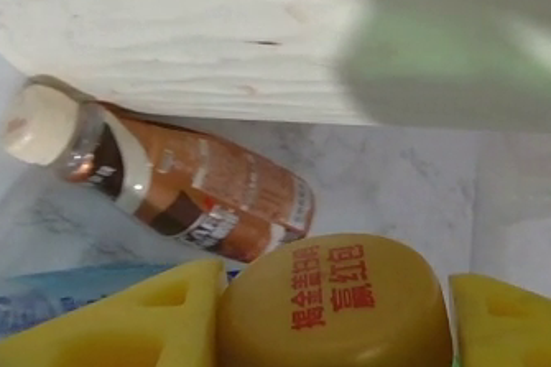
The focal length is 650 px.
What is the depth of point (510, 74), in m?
0.16
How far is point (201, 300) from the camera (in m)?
0.08
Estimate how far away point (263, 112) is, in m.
0.25
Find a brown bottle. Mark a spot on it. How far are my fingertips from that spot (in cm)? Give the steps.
Where the fingertips would meet: at (341, 305), depth ≈ 9.5 cm
Brown bottle: at (203, 190), depth ≈ 30.9 cm
Forward = object depth − fingertip depth = 30.9 − 9.5 = 21.4 cm
Right of the fingertips ≈ -6.4 cm
Down from the fingertips ≈ 1.2 cm
Distance = √(forward² + right² + down²) = √(21.4² + (-6.4)² + 1.2²) = 22.4 cm
